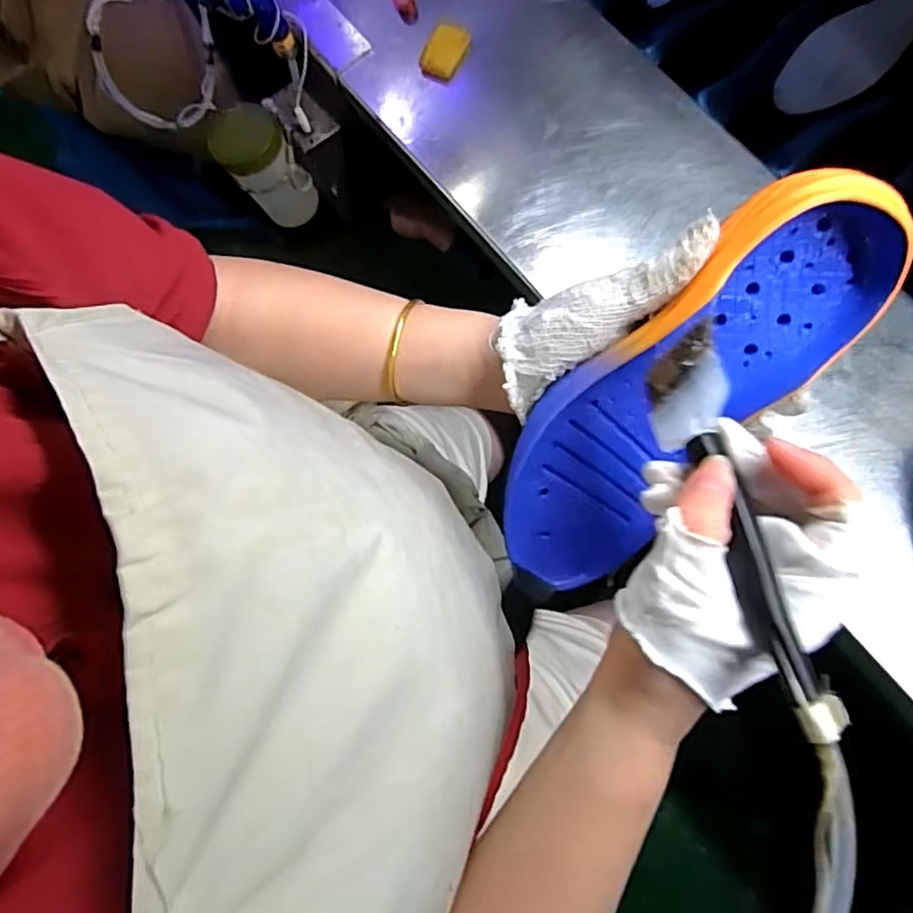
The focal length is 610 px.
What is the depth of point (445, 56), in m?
0.58
